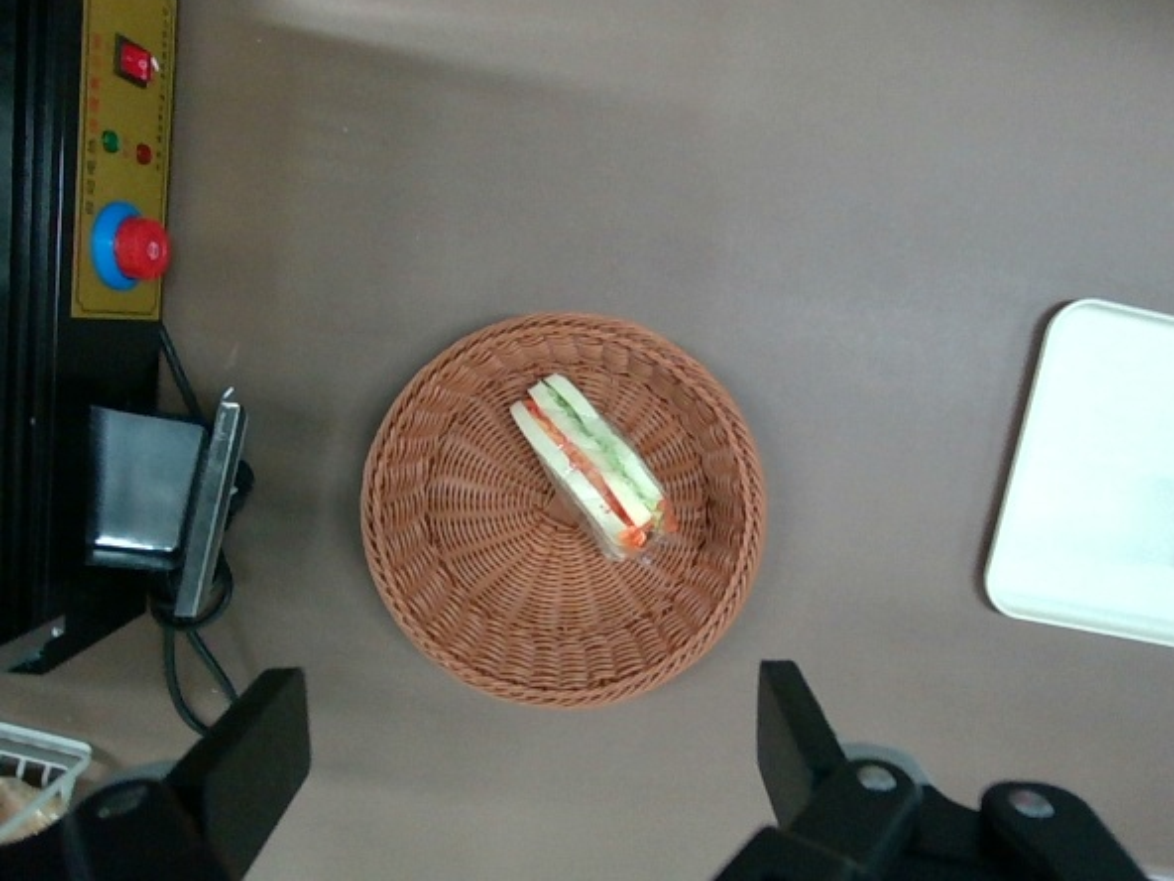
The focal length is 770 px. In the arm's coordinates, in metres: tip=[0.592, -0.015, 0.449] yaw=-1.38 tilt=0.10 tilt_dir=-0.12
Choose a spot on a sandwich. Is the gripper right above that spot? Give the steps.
Sandwich: pixel (589, 471)
Where the gripper would land: (602, 458)
Gap right in the image ≈ -0.008 m
Gap up in the image ≈ -0.009 m
Image right, in the arm's axes = (cos(yaw), sin(yaw)) = (cos(-1.38), sin(-1.38)) = (0.190, -0.982)
Image up, in the arm's axes = (-sin(yaw), cos(yaw)) = (0.982, 0.190)
Move = gap right * image right + gap up * image up = -0.008 * (0.190, -0.982) + (-0.009) * (0.982, 0.190) = (-0.010, 0.006) m
Target = tip + move = (0.592, -0.015) + (-0.010, 0.006) = (0.582, -0.009) m
Distance to move = sqrt((-0.010)^2 + 0.006^2) = 0.012 m
Lined up (within 0.02 m)? 0.012 < 0.02, so yes
